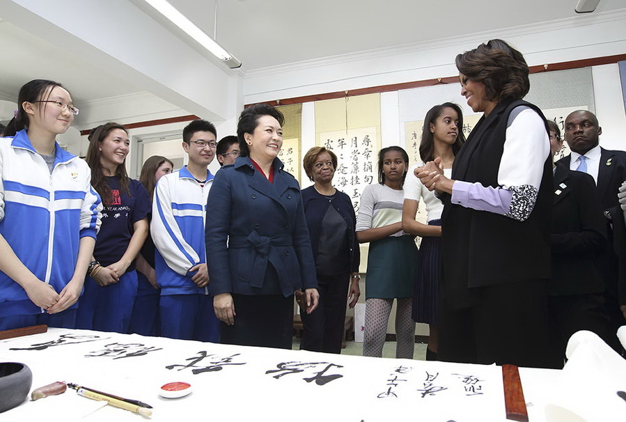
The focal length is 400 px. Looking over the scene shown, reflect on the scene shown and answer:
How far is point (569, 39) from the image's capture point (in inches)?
145

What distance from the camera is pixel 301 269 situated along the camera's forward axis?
1.75 m

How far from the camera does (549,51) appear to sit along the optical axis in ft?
12.2

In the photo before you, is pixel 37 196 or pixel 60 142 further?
pixel 60 142

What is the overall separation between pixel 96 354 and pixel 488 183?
110 centimetres

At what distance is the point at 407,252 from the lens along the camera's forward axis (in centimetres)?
223

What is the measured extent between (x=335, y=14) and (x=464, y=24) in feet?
4.02

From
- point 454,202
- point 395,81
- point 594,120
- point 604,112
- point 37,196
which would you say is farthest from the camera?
point 395,81

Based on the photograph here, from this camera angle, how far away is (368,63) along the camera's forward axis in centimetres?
430

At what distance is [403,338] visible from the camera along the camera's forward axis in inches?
85.9

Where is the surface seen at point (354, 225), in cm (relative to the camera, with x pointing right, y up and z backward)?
(26, -9, -249)

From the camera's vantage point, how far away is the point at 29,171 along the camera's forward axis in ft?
4.72

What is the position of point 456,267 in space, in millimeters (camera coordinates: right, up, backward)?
(419, -164, -1174)

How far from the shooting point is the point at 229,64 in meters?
3.40

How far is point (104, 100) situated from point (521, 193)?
5802 millimetres

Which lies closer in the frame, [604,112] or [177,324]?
[177,324]

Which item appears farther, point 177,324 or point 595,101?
point 595,101

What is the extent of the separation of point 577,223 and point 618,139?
2.44 metres

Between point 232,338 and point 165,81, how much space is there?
9.66ft

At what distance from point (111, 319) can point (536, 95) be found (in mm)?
3836

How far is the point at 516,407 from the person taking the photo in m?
0.56

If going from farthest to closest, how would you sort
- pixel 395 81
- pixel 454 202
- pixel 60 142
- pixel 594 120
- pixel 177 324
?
pixel 60 142
pixel 395 81
pixel 594 120
pixel 177 324
pixel 454 202

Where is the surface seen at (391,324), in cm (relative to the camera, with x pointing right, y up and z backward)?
(77, -111, -395)
